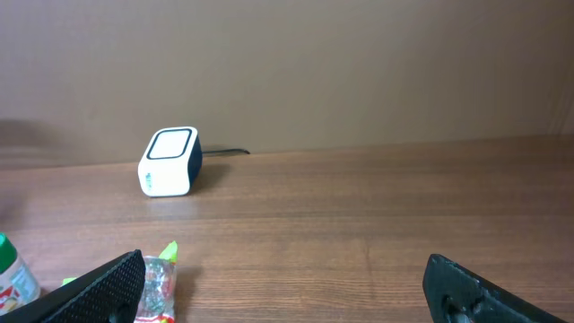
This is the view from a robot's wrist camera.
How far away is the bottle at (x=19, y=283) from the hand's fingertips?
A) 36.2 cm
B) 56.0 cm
A
